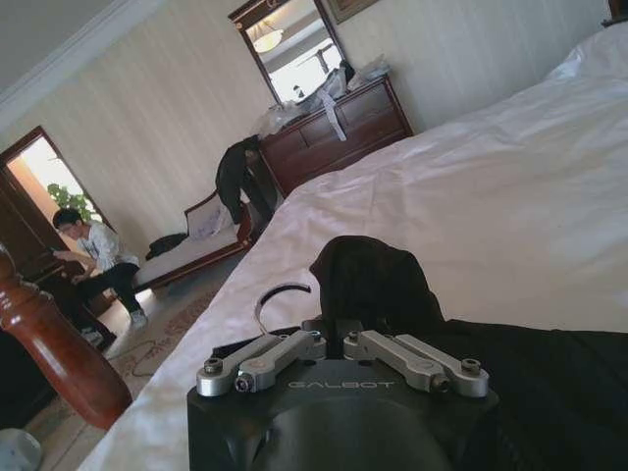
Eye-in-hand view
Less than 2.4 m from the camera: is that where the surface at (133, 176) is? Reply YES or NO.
NO.
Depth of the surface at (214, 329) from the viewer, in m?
0.71 m.
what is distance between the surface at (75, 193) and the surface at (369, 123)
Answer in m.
3.43 m.
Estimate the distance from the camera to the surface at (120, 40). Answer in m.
3.50 m.
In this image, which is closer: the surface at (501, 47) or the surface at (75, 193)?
The surface at (501, 47).
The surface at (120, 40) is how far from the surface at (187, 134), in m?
1.01 m.
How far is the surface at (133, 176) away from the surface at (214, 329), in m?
3.79 m.
